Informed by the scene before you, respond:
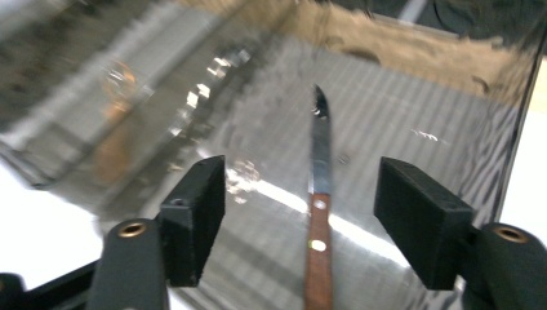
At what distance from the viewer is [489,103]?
229mm

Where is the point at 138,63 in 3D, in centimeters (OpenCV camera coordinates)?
(-14.5, -9.8, 30.1)

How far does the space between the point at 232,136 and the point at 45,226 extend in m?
0.161

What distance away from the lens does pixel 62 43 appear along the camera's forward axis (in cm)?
31.0

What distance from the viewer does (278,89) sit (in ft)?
0.851

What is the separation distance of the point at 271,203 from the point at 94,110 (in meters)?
0.202

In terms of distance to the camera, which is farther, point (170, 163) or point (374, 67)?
point (374, 67)

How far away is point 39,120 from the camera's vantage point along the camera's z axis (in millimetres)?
275

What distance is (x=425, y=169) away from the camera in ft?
0.679

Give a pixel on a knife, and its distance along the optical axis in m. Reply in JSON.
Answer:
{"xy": [318, 218], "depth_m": 0.193}

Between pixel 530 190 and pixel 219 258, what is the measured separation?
0.216 metres

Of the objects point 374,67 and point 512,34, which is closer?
point 512,34

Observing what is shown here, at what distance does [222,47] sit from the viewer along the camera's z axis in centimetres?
22.7

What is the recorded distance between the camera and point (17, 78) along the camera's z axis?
0.288 metres

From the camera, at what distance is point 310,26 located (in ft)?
0.913

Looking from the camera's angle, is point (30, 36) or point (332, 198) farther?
point (30, 36)

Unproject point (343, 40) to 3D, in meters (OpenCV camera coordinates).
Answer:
(0.070, -0.114, 0.278)

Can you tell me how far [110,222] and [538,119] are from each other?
337mm
